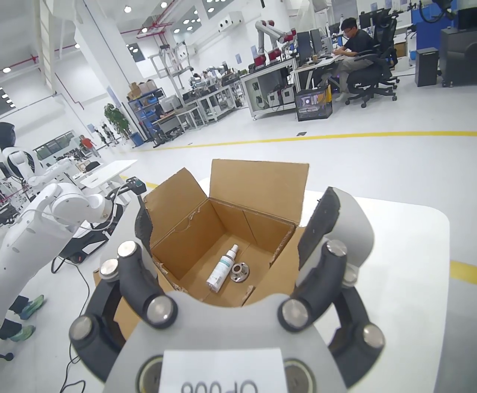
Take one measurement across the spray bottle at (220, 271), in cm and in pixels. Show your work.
Real size ≈ 13.8 cm
Edge pixels: (210, 288), (237, 245)
Size in the image = √((237 - 210)² + (288 - 245)²) = 51 px
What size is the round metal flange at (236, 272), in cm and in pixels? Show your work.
Real size ≈ 5.0 cm
Edge pixels: (230, 272), (249, 272)
Size in the image = 249 - 230 = 19 px
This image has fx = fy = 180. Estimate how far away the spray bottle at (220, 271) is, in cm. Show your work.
Distance = focal length · real size / size in the image = 180 · 13.8 / 51 = 48.7 cm
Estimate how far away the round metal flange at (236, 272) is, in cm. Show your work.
Distance = focal length · real size / size in the image = 180 · 5.0 / 19 = 47.4 cm
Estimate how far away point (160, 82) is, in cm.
596.9
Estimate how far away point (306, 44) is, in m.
2.579
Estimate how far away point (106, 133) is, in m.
6.242
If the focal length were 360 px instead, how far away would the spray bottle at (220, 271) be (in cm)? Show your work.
Distance = focal length · real size / size in the image = 360 · 13.8 / 51 = 97.4 cm
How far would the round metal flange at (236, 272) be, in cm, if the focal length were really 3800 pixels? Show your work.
Distance = focal length · real size / size in the image = 3800 · 5.0 / 19 = 1000.0 cm
